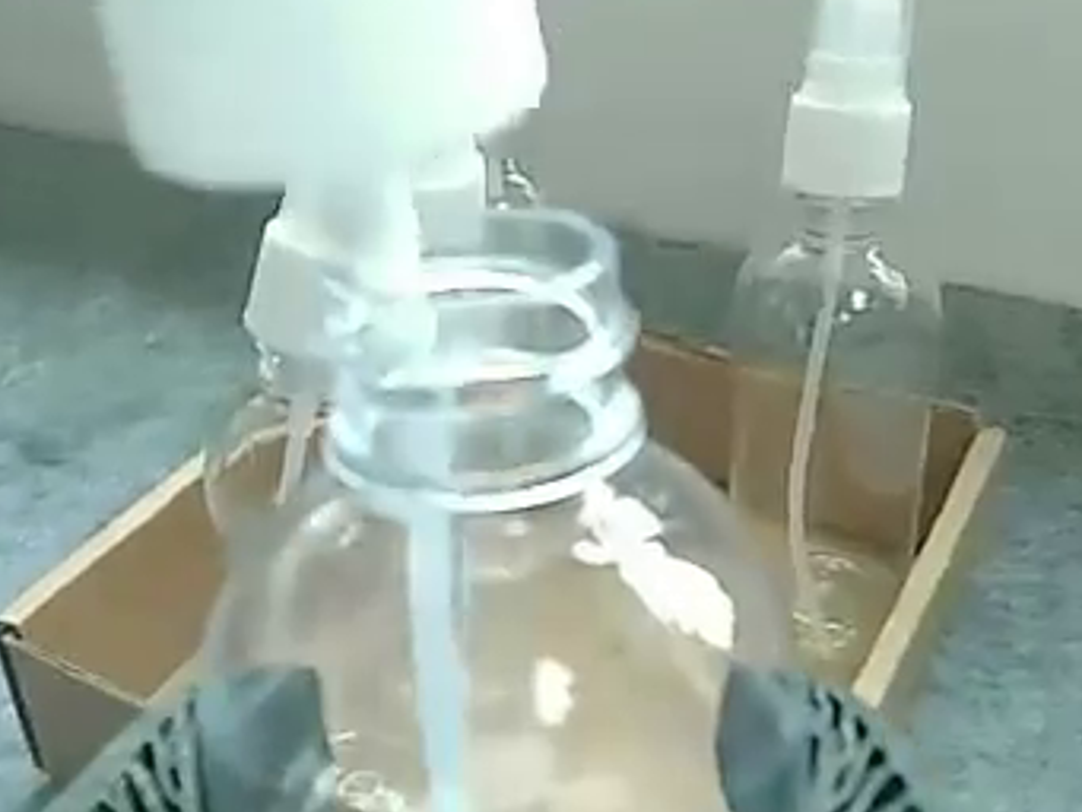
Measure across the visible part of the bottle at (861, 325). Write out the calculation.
True size ≈ 4.1 cm
Edge pixels: (731, 325), (940, 325)
Apparent size = 940 - 731 = 209 px
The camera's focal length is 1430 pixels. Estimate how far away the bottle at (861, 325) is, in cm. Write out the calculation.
Distance from the camera = focal length * true size / apparent size = 1430 * 4.1 / 209 = 28.1 cm
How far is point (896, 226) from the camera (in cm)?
45.3
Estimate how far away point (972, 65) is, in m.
0.419
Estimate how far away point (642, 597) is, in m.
0.100
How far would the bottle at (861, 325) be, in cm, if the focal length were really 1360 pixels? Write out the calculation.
Distance from the camera = focal length * true size / apparent size = 1360 * 4.1 / 209 = 26.7 cm
